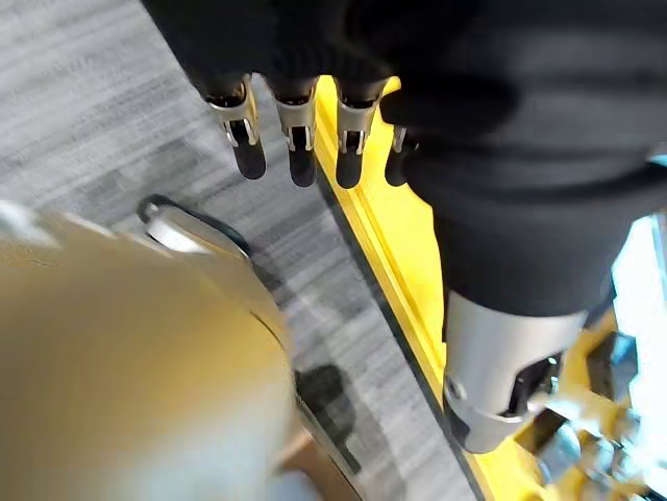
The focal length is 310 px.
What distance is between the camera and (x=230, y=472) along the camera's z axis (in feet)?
0.44

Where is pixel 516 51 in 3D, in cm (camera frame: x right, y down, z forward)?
(2.4, -2.9, 4.4)

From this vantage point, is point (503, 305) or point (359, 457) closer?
point (503, 305)

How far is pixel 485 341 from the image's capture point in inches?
3.12

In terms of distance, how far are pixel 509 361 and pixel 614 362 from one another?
2.564ft

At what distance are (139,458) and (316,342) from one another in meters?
0.60

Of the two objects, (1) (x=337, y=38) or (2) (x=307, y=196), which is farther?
(2) (x=307, y=196)

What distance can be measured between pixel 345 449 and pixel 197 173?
0.69 metres

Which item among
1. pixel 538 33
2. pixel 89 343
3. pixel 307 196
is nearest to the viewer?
pixel 538 33

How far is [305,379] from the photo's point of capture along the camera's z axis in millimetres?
699

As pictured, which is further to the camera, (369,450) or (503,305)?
(369,450)

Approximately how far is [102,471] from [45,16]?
0.68 metres

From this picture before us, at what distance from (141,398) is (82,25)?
2.102 ft

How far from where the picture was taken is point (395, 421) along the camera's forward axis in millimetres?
789

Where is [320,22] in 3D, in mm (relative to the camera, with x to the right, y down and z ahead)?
(-4, -47, 62)

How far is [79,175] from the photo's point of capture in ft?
1.68

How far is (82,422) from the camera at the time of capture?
10.4cm

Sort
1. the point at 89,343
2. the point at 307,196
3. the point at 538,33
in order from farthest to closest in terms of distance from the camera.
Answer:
the point at 307,196
the point at 89,343
the point at 538,33

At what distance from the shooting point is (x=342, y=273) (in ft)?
2.31

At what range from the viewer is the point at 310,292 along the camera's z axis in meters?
0.68

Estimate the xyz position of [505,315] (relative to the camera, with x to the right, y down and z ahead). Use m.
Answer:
(0.038, 0.013, 0.072)

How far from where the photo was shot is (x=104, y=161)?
52.1cm

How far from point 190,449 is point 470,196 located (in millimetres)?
135
